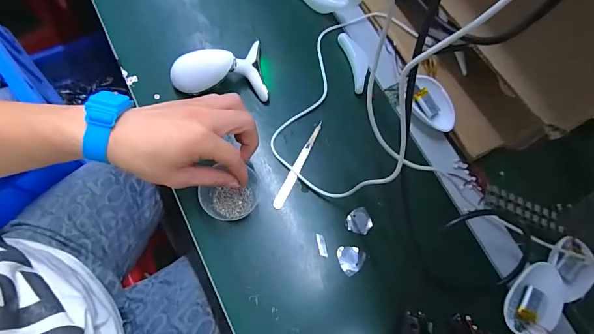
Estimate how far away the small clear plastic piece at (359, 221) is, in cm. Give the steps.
Opposite edges: (360, 206), (360, 235)
Real size across the view ≈ 3.4 cm
Size in pixels = 235 − 206 = 29 px
Focal length ≈ 360 px
Depth = focal length × real size ÷ size in pixels = 360 × 3.4 ÷ 29 = 42.2 cm
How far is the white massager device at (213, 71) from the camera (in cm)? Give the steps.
Opposite edges: (172, 85), (260, 71)
Real size across the view ≈ 11.0 cm
Size in pixels = √((260 − 172)² + (85 − 71)²) = 89 px
Depth = focal length × real size ÷ size in pixels = 360 × 11.0 ÷ 89 = 44.5 cm
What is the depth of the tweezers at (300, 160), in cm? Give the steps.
Opposite edges: (321, 121), (276, 209)
Real size across the view ≈ 12.3 cm
Size in pixels = √((321 − 276)² + (209 − 121)²) = 99 px
Depth = focal length × real size ÷ size in pixels = 360 × 12.3 ÷ 99 = 44.7 cm
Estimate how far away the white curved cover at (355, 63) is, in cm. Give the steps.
Opposite edges: (341, 32), (362, 93)
Real size across the view ≈ 8.7 cm
Size in pixels = √((362 − 341)² + (93 − 32)²) = 65 px
Depth = focal length × real size ÷ size in pixels = 360 × 8.7 ÷ 65 = 48.2 cm
